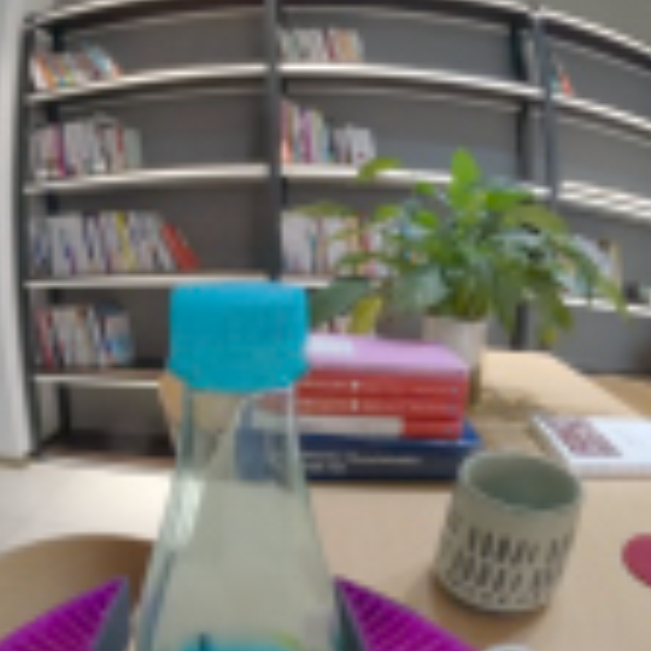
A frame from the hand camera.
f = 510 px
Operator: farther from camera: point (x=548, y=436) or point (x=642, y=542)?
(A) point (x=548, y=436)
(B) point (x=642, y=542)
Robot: A
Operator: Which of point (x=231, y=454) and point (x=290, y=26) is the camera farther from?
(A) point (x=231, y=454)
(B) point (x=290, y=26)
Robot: B
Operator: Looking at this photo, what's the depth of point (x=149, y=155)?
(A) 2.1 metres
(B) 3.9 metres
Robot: A
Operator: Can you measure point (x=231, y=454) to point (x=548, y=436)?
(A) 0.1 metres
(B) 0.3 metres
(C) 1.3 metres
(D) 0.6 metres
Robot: D
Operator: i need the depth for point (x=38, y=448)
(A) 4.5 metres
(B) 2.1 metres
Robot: B
